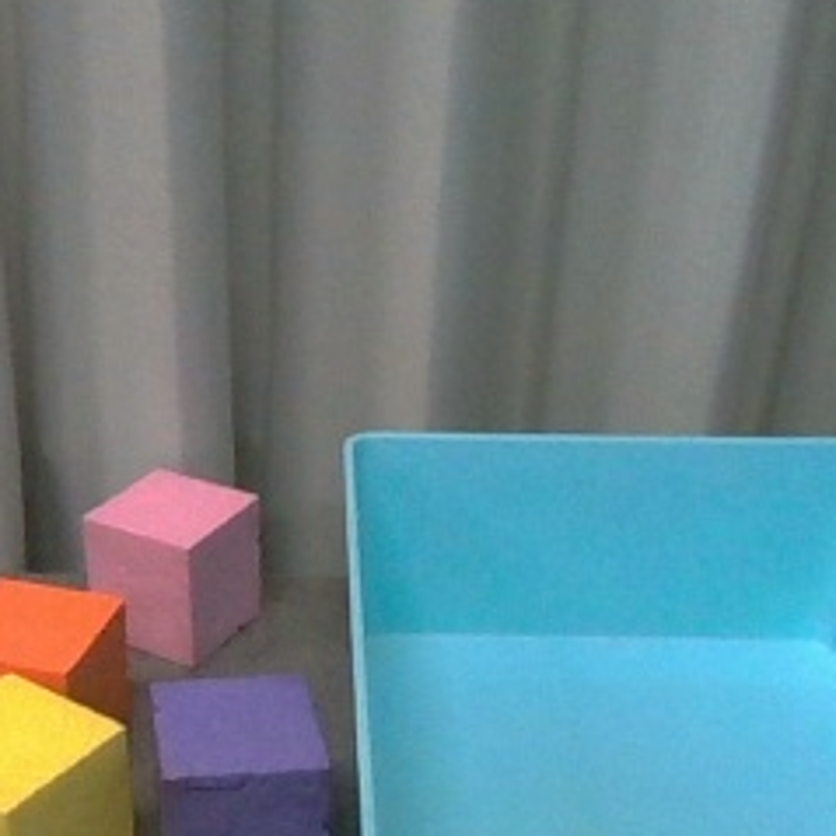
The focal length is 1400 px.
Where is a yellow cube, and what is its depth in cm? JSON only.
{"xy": [8, 806], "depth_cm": 45.7}
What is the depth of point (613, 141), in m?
0.66
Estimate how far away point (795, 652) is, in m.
0.65
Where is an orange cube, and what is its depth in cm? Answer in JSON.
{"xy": [29, 645], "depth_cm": 54.2}
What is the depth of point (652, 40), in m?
0.63
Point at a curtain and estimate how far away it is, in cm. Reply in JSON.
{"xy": [180, 103], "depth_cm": 60.7}
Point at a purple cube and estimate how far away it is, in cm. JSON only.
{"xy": [246, 788], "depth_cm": 47.6}
